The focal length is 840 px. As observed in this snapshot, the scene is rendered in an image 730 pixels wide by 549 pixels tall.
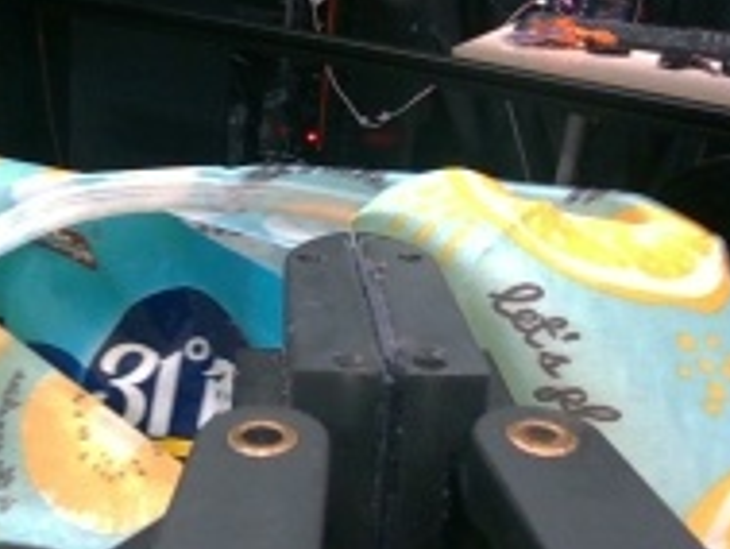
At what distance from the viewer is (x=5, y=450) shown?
19.1 centimetres

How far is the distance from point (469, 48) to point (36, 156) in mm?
909

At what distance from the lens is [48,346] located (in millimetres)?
227

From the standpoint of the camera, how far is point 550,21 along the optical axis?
4.684 ft

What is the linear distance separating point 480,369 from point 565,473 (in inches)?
0.62

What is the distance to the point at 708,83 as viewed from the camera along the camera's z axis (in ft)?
4.025

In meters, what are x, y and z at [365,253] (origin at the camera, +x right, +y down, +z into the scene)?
(0.000, -0.003, 0.131)

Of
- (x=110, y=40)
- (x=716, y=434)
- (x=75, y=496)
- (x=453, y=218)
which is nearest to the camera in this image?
(x=716, y=434)

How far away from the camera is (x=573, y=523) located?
0.065 metres

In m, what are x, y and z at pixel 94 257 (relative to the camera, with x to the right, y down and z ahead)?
(-0.073, -0.005, 0.219)

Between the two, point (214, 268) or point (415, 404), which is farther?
point (214, 268)

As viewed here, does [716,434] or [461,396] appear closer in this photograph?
[461,396]

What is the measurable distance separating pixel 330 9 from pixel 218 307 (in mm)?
2009

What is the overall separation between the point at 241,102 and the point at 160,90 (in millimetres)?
270

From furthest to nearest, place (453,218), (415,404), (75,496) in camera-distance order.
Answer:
(75,496) > (453,218) > (415,404)

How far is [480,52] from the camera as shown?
129.7 centimetres

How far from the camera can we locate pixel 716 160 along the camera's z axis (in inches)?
33.39

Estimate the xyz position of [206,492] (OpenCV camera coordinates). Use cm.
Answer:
(-1.2, 1.7, 6.5)

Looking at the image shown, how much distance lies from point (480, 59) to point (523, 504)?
1.200m

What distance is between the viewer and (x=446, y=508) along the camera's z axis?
0.085 m

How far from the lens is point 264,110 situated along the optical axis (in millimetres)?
2047

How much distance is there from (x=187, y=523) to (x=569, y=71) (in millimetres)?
1235

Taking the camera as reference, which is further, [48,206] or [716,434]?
[48,206]
